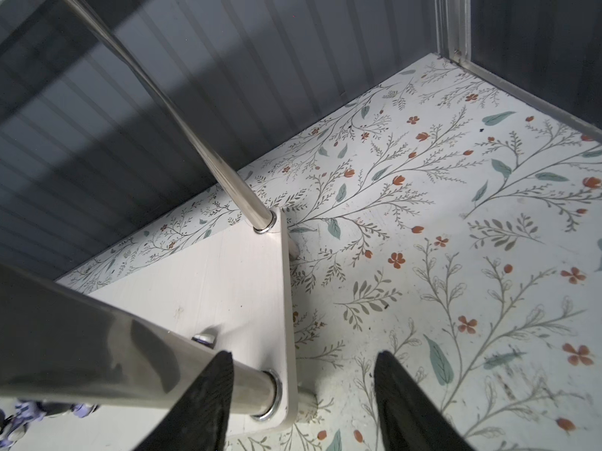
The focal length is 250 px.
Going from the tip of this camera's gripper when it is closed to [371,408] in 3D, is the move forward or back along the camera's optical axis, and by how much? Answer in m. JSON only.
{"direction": "forward", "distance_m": 0.111}

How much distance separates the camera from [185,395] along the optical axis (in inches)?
2.85

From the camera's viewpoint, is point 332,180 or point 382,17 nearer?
point 332,180

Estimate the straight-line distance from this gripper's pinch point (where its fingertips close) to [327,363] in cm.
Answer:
16.4

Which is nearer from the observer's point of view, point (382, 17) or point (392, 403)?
point (392, 403)

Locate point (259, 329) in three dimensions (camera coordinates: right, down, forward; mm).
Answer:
(-35, 82, 218)

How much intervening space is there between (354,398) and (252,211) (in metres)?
0.185

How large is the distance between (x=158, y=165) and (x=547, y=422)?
0.635 meters

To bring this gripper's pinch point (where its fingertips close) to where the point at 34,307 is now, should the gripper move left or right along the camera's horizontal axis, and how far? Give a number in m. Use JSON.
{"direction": "left", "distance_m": 0.092}

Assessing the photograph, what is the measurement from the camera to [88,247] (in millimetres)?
663

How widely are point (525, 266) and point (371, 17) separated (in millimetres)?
412

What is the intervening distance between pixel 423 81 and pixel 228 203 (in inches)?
15.19

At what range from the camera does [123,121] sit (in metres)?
0.466

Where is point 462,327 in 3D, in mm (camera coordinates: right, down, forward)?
(131, 77, 206)

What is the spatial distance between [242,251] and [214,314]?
0.213ft

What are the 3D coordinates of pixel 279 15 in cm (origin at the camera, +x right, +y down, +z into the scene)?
(-3.4, -30.9, 39.1)

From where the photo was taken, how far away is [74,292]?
0.336ft

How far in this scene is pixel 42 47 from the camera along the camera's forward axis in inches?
14.88

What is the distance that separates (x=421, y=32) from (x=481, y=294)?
1.432 feet

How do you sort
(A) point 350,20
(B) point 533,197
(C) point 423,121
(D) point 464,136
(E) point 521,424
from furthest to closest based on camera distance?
1. (A) point 350,20
2. (C) point 423,121
3. (D) point 464,136
4. (B) point 533,197
5. (E) point 521,424

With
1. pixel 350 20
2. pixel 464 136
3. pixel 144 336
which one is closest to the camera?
pixel 144 336

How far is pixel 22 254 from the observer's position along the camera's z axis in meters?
0.645

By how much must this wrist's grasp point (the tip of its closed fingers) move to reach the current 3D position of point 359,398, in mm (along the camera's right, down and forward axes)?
(49, 87, 119)

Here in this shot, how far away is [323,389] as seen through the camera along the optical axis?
23.1cm

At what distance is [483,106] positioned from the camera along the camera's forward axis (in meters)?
0.315

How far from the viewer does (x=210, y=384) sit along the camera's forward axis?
0.250ft
